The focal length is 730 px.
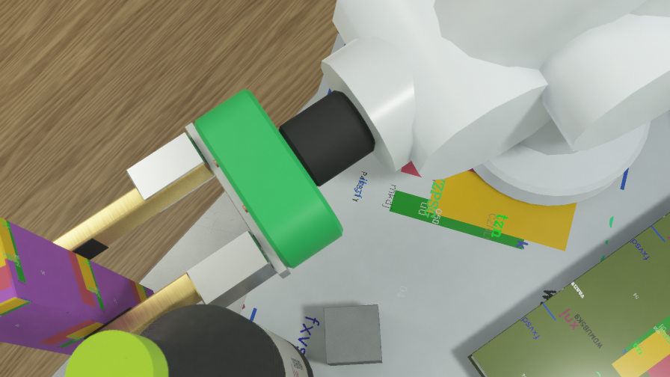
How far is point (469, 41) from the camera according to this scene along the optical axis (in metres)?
0.393

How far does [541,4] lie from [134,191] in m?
0.254

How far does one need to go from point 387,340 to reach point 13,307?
10.81 inches

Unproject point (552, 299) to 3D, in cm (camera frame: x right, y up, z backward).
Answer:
(14.9, -7.6, -50.0)

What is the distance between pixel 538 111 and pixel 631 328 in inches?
6.64

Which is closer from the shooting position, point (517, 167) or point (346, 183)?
point (517, 167)

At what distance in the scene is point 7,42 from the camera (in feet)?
4.782

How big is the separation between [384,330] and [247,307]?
0.104m

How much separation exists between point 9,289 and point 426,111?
0.232 metres

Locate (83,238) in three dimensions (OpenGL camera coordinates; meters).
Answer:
(-0.151, -0.030, -0.437)

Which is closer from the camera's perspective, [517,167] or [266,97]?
[517,167]

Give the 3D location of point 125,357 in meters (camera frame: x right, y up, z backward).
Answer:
(-0.070, -0.056, -0.243)

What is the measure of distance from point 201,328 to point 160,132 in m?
1.098

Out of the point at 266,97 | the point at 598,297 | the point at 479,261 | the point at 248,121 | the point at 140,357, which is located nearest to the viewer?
the point at 140,357

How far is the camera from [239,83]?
1.394 meters

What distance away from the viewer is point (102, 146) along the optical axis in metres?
1.380

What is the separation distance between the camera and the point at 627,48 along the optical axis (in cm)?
35.7

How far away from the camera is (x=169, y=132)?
1377mm

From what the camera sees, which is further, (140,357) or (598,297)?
(598,297)

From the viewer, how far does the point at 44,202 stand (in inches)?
53.43

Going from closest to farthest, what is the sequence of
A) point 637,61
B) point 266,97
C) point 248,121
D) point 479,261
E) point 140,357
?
point 140,357
point 637,61
point 248,121
point 479,261
point 266,97

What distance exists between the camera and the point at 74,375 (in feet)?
0.795

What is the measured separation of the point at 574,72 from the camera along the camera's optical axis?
0.375m
